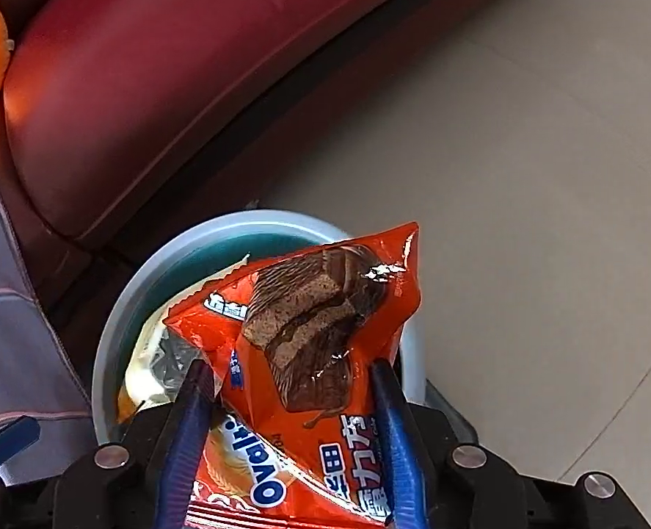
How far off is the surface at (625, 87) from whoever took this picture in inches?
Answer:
28.6 inches
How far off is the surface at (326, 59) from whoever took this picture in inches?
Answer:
22.8 inches
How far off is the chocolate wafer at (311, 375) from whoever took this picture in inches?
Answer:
4.2 inches
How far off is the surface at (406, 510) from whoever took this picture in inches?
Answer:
3.0 inches
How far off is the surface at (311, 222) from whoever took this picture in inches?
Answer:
11.8 inches
